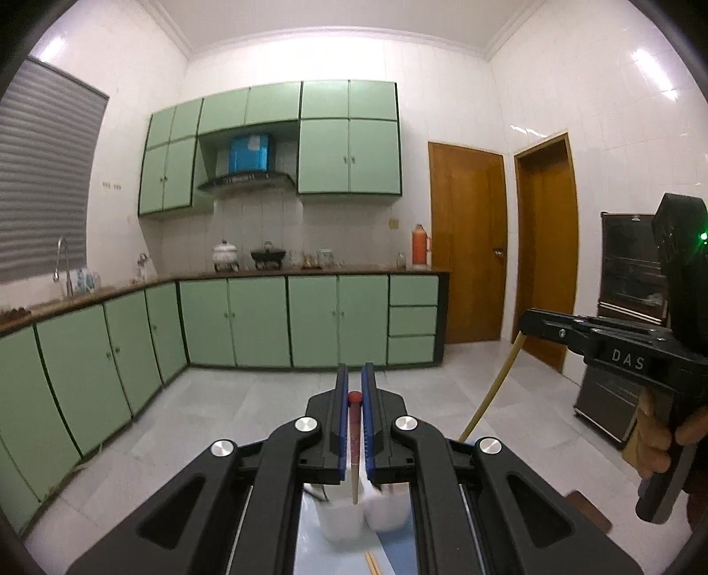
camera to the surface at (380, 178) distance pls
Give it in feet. 6.2 ft
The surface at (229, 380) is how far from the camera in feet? 6.1 ft
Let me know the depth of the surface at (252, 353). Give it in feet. 6.6 ft
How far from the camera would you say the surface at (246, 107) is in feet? 5.6 ft
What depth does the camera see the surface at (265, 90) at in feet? 5.5 ft
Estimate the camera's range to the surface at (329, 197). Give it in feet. 6.7 ft
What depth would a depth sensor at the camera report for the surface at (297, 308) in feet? 6.4 ft
